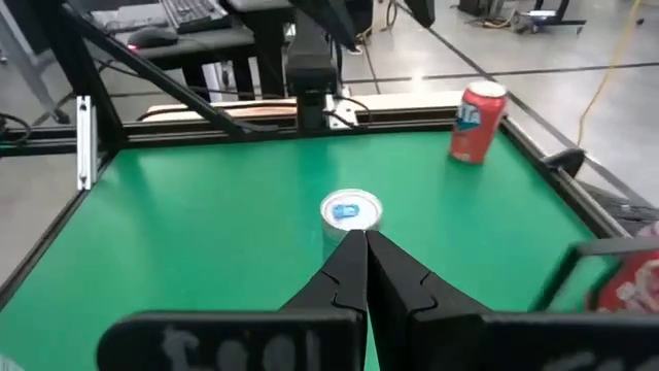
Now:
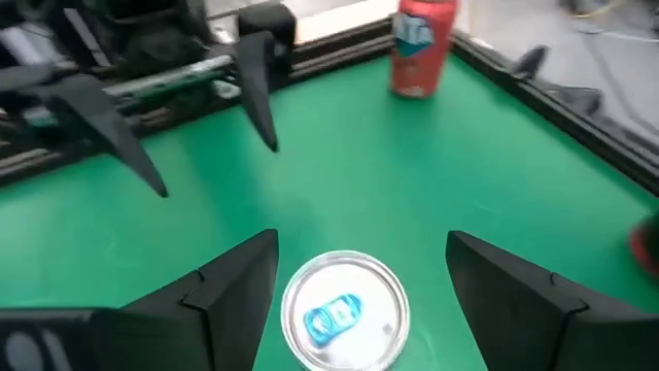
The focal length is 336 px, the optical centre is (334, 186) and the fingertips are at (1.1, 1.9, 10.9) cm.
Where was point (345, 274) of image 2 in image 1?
[356, 199]
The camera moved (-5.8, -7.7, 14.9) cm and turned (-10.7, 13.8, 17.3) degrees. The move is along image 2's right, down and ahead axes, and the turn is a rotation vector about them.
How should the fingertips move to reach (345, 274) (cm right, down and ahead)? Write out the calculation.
Match in image 1: (356, 199)
Lens distortion: small
Without the rotation = (356, 199) rotated by (10.7, -13.8, -17.3) degrees = (269, 141)
Disparity in y = 141 - 274 = -133 px
Pixels from centre = 141 - 186 = -45 px
Depth = (focal length × move down - pixels from centre × move ahead) / disparity = (336 × (-7.7) - (-45) × 14.9) / (-133) = (-2587.2 - (-670.5)) / (-133) = -1916.7 / (-133) = 14.4 cm
Right of the camera = (x - centre x) × depth / focal length = (345 - 334) × 14.4 / 336 = 0.5 cm
Down from the camera = (y - centre y) × depth / focal length = (274 - 186) × 14.4 / 336 = 3.8 cm
Offset = (right, down, depth) - fingertips = (0.5, 3.8, 14.4) - (1.1, 1.9, 10.9) = (-0.6, 1.9, 3.5) cm
Between the fingers? no
